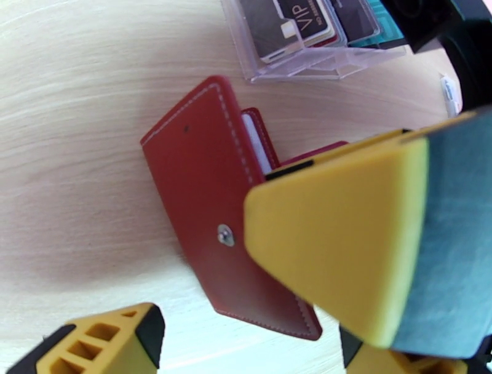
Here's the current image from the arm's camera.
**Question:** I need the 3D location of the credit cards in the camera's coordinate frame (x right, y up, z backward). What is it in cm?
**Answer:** (2.9, 10.2, -13.1)

